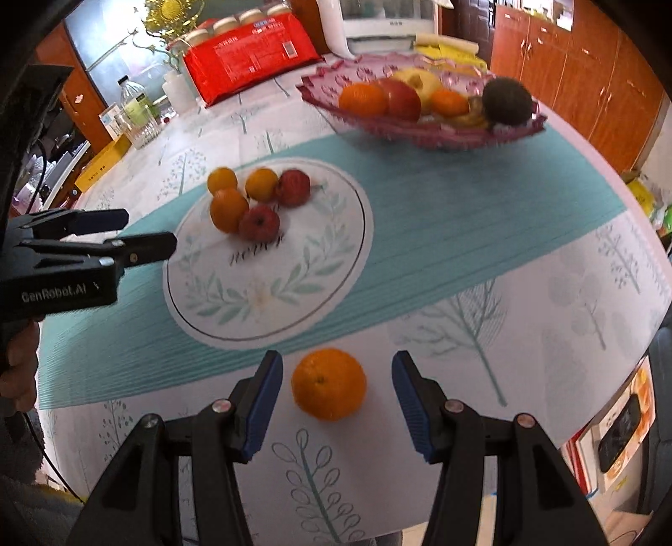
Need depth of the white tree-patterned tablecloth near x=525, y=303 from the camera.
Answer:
152mm
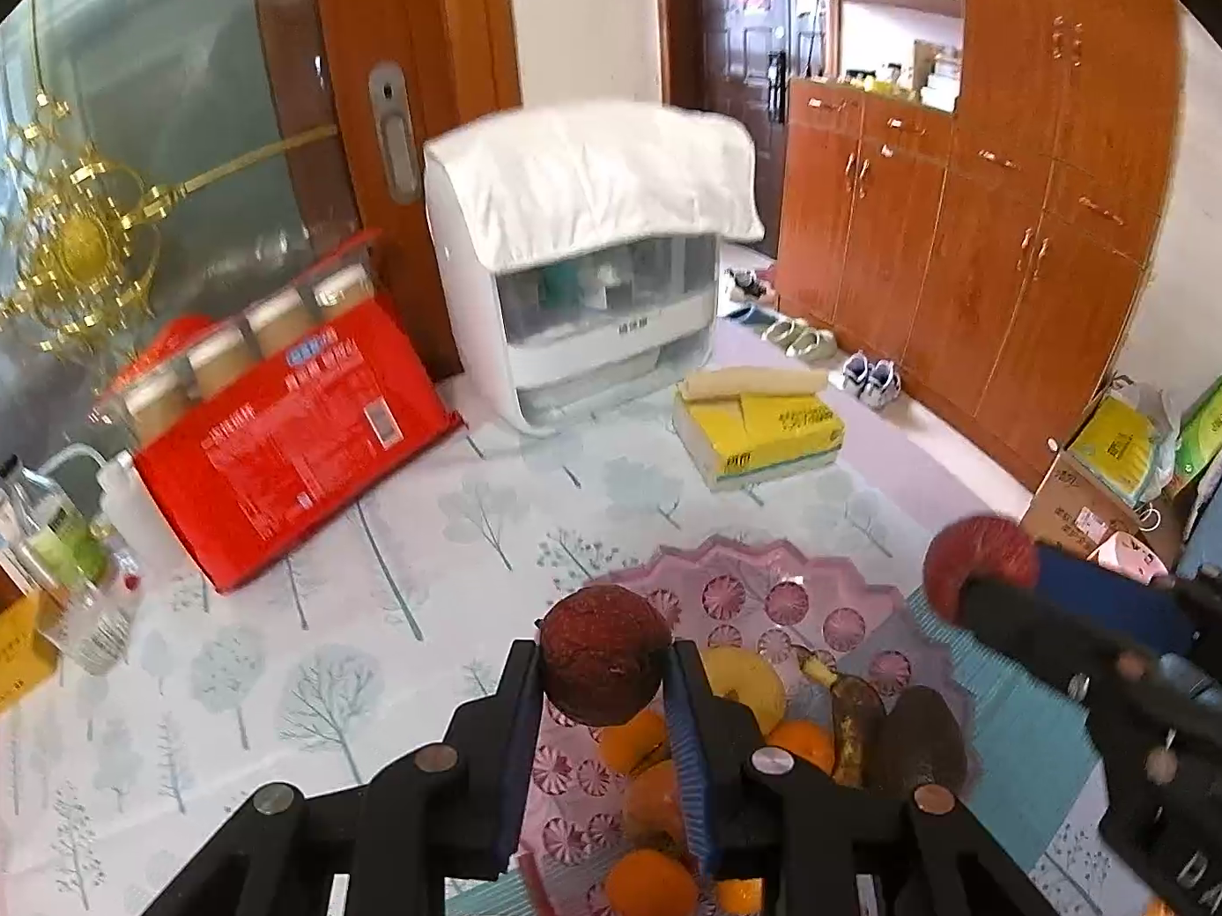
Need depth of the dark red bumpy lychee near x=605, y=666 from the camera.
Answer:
113mm
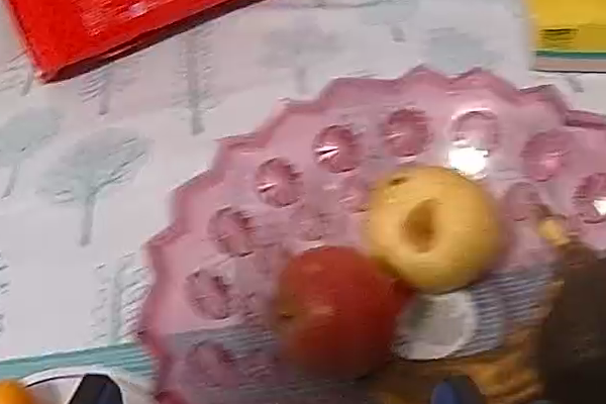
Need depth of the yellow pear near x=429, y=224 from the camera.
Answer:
311mm
